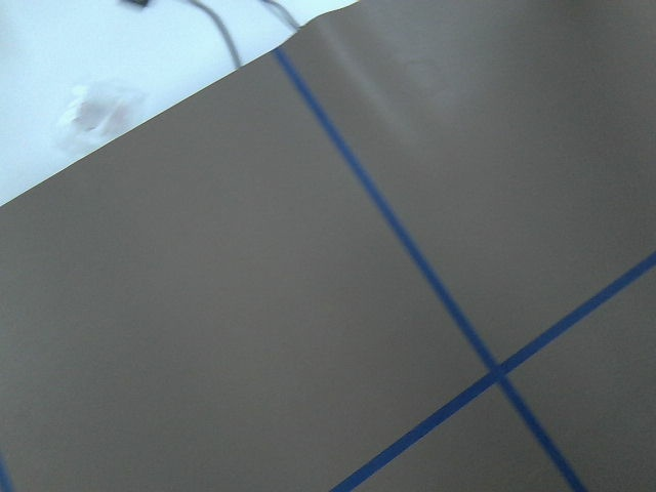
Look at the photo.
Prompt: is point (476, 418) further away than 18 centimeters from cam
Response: Yep.

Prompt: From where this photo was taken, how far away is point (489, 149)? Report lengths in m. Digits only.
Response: 0.479

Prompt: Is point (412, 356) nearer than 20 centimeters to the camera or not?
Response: Nope.

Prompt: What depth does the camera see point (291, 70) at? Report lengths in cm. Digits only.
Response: 50.4

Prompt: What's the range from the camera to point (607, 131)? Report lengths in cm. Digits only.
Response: 48.2

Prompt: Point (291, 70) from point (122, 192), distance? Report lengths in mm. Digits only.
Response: 215

